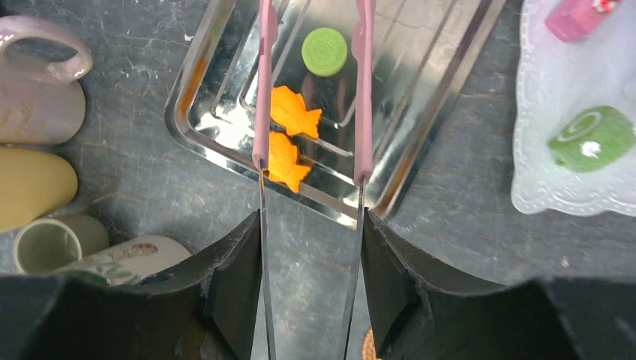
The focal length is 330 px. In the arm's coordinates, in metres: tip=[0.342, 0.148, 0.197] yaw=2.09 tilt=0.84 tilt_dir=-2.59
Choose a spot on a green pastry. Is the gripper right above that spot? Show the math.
Green pastry: pixel (595, 140)
Going straight down, the gripper lands at: (321, 189)
Offset right in the picture ~ 0.234 m
Offset up in the picture ~ 0.047 m
Picture right, in the arm's axes = (cos(yaw), sin(yaw)) = (cos(2.09), sin(2.09)) = (-0.496, 0.868)
Picture up, in the arm's axes = (-sin(yaw), cos(yaw)) = (-0.868, -0.496)
Move = offset right * picture right + offset up * picture up = 0.234 * (-0.496, 0.868) + 0.047 * (-0.868, -0.496) = (-0.157, 0.180) m
Target = tip + move = (0.342, 0.148) + (-0.157, 0.180) = (0.185, 0.328) m
Length of the move = sqrt((-0.157)**2 + 0.180**2) = 0.239 m
Lined up (within 0.02 m)? 0.239 >= 0.02, so no
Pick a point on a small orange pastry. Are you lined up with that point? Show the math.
Small orange pastry: pixel (298, 120)
Going straight down, the gripper lands at: (321, 189)
Offset right in the picture ~ -0.023 m
Offset up in the picture ~ 0.069 m
Picture right, in the arm's axes = (cos(yaw), sin(yaw)) = (cos(2.09), sin(2.09)) = (-0.496, 0.868)
Picture up, in the arm's axes = (-sin(yaw), cos(yaw)) = (-0.868, -0.496)
Move = offset right * picture right + offset up * picture up = -0.023 * (-0.496, 0.868) + 0.069 * (-0.868, -0.496) = (-0.048, -0.054) m
Target = tip + move = (0.342, 0.148) + (-0.048, -0.054) = (0.294, 0.094) m
Length of the move = sqrt((-0.048)**2 + (-0.054)**2) = 0.072 m
Lined up (within 0.02 m)? 0.072 >= 0.02, so no
